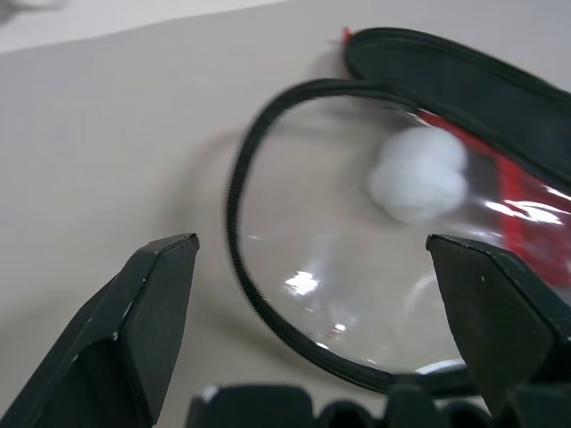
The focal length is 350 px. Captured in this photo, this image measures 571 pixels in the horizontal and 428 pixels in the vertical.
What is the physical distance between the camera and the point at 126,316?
0.198 feet

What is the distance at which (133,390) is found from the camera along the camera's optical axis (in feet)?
0.204

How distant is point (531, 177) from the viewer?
229mm

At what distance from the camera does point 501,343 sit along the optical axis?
70 millimetres

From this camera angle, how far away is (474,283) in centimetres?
8.0

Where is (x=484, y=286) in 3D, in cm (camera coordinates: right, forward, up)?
(4.3, 7.6, -1.5)

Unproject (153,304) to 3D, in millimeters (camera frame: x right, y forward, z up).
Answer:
(-26, 68, -17)

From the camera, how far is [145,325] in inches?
2.58

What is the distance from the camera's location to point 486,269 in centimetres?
7.5

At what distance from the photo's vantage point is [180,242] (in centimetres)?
9.0

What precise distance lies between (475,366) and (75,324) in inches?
3.24

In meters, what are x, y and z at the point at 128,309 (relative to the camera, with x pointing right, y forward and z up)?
(-0.028, 0.061, -0.016)

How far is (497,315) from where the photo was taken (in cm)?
7.1
